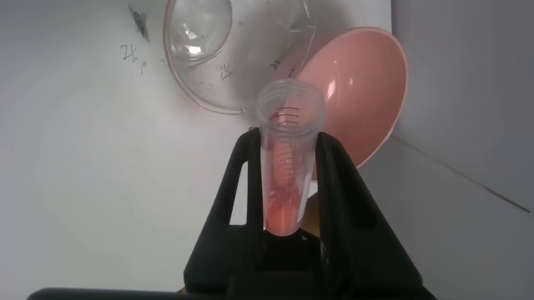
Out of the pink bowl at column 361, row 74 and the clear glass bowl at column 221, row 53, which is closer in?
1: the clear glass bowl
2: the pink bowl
1

